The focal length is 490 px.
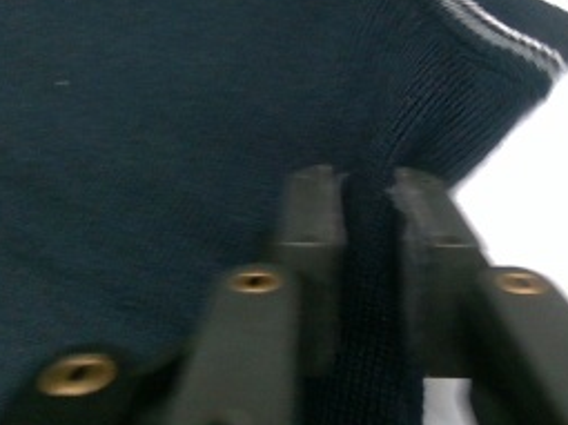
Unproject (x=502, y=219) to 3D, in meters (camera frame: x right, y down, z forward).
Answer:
(0.049, 0.002, 0.105)

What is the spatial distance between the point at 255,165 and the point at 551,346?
0.07m

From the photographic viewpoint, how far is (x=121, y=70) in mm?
134

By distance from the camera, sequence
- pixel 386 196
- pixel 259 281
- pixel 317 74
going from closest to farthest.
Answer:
pixel 259 281 → pixel 386 196 → pixel 317 74

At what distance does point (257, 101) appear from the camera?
12.5 centimetres

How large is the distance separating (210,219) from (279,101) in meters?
0.04

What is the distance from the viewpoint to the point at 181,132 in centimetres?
12.0

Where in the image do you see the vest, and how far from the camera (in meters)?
(74, 63), 0.136 meters

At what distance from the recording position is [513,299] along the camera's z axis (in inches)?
2.56

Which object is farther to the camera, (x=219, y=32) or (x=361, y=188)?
(x=219, y=32)

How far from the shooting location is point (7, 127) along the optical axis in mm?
124

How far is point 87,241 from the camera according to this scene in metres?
0.10

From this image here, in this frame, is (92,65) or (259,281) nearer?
(259,281)

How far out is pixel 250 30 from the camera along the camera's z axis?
14.0 centimetres

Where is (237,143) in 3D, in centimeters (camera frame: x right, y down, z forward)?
(-1.1, -1.7, 11.7)

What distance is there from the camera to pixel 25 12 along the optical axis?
0.493ft

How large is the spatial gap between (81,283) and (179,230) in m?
0.02

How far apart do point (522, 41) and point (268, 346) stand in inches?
4.01
